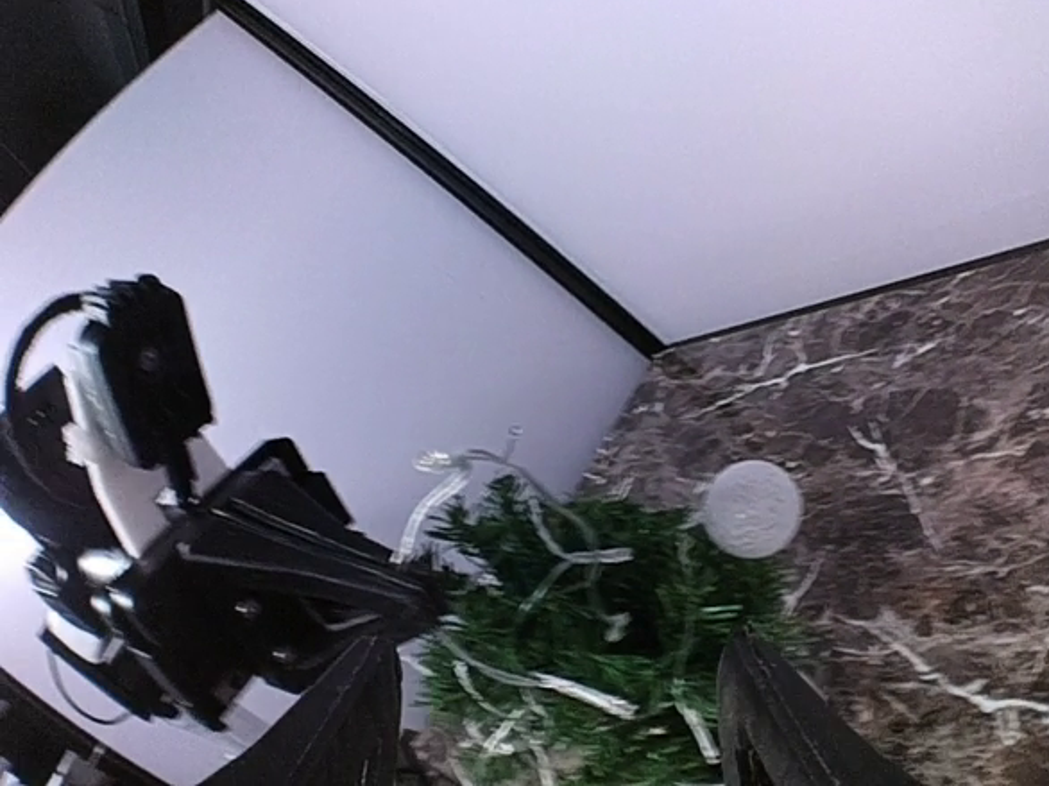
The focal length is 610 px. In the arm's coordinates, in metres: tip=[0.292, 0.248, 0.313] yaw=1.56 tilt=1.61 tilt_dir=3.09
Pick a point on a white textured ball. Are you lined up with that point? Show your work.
White textured ball: at (754, 504)
Where the gripper would land if lowered straight down: below the picture
Offset right in the picture ≈ -0.003 m
Offset up in the picture ≈ 0.171 m
Picture right, in the arm's axes = (cos(yaw), sin(yaw)) = (cos(1.56), sin(1.56)) = (0.011, 1.000)
Picture up, in the arm's axes = (-sin(yaw), cos(yaw)) = (-1.000, 0.011)
Move = offset right · picture right + offset up · picture up = -0.003 · (0.011, 1.000) + 0.171 · (-1.000, 0.011) = (-0.171, -0.001) m
Target = tip + move = (0.292, 0.248) + (-0.171, -0.001) = (0.121, 0.247) m
Length of the move = √((-0.171)² + (-0.001)²) = 0.171 m
Lined up (within 0.02 m)? 0.171 ≥ 0.02, so no
